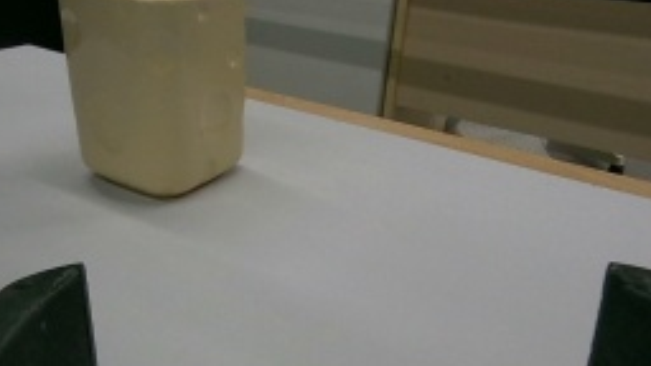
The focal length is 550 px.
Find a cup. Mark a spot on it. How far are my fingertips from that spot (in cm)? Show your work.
Where the fingertips would meet: pixel (337, 283), depth: about 11.2 cm
Cup: pixel (153, 82), depth: about 28.1 cm
Forward = object depth - fingertip depth = 28.1 - 11.2 = 16.9 cm
Right of the fingertips: about -8.0 cm
Down from the fingertips: about -9.2 cm
Distance = sqrt(forward^2 + right^2 + down^2) = sqrt(16.9^2 + (-8.0)^2 + (-9.2)^2) = 20.8 cm
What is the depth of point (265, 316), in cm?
23.7
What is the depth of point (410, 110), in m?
1.56
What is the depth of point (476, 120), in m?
1.45
